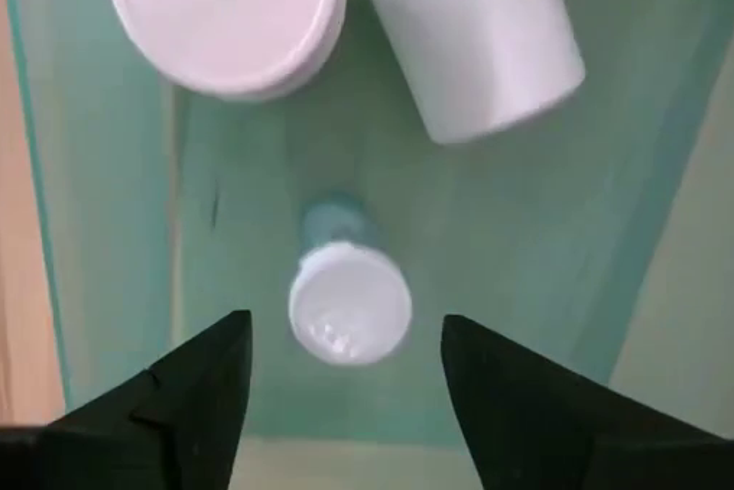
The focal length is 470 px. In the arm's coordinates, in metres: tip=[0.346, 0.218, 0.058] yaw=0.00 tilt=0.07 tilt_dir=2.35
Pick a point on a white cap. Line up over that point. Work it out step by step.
White cap: pixel (351, 311)
Where the gripper would land: (354, 339)
Gap right in the picture ≈ -0.001 m
Gap up in the picture ≈ 0.012 m
Picture right, in the arm's axes = (cos(yaw), sin(yaw)) = (cos(0.00), sin(0.00)) = (1.000, 0.000)
Picture up, in the arm's axes = (-sin(yaw), cos(yaw)) = (0.000, 1.000)
Move = gap right × picture right + gap up × picture up = -0.001 × (1.000, 0.000) + 0.012 × (0.000, 1.000) = (-0.001, 0.012) m
Goal = tip + move = (0.346, 0.218) + (-0.001, 0.012) = (0.345, 0.230) m
Distance to move = √((-0.001)² + 0.012²) = 0.012 m
Lined up before the move (within 0.02 m)? 0.012 < 0.02, so yes
